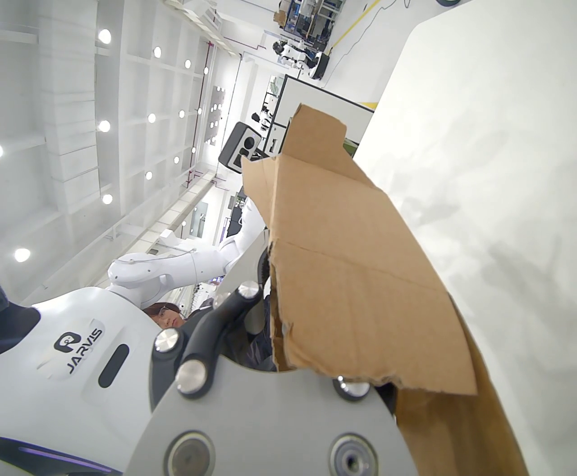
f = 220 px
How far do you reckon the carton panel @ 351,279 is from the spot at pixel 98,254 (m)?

6.16

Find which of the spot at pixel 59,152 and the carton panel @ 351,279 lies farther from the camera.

spot at pixel 59,152

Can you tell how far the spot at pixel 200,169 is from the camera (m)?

7.14

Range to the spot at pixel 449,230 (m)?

0.26

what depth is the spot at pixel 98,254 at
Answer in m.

4.66

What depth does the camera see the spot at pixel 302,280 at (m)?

0.07

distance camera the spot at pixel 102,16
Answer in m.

3.49

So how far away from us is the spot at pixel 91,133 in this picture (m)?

4.23

